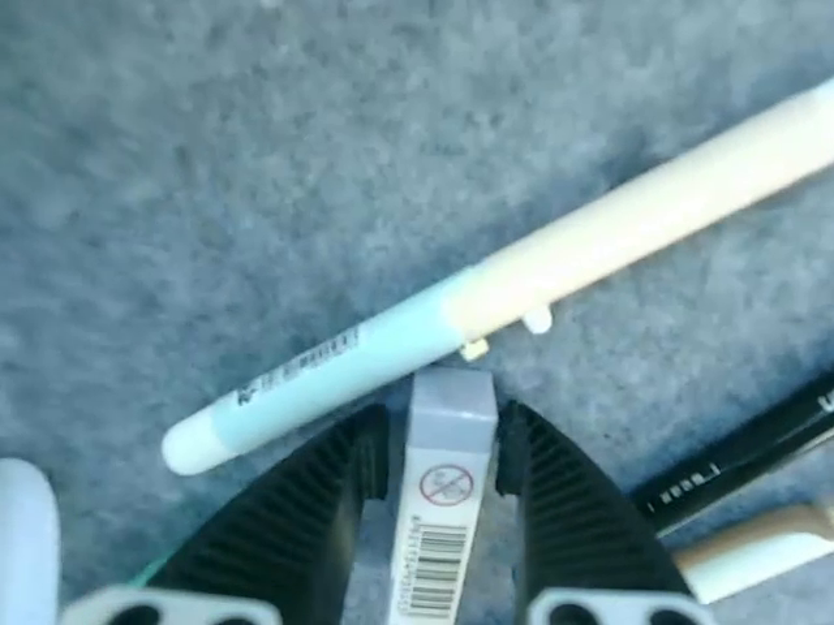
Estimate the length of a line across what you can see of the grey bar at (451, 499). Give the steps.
Physical size ~ 1.6 cm
Opposite edges: (400, 494), (481, 503)
Apparent size = sqrt((481 - 400)**2 + (503 - 494)**2) = 81 px
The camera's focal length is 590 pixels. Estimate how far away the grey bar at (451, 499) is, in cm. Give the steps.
Distance = focal length * physical size / apparent size = 590 * 1.6 / 81 = 11.7 cm
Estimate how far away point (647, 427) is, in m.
0.124
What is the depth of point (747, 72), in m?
0.094
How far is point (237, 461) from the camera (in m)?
0.126
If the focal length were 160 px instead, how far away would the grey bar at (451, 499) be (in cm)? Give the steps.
Distance = focal length * physical size / apparent size = 160 * 1.6 / 81 = 3.2 cm
